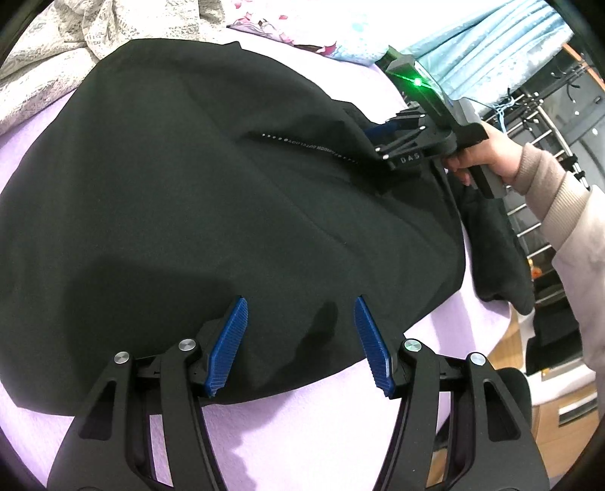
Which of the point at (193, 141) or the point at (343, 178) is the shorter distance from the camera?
point at (193, 141)
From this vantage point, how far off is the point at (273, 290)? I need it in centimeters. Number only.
15.7
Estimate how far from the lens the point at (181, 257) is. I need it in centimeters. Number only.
13.1
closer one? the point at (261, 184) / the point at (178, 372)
point at (178, 372)
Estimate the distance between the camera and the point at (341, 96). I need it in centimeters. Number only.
47.9
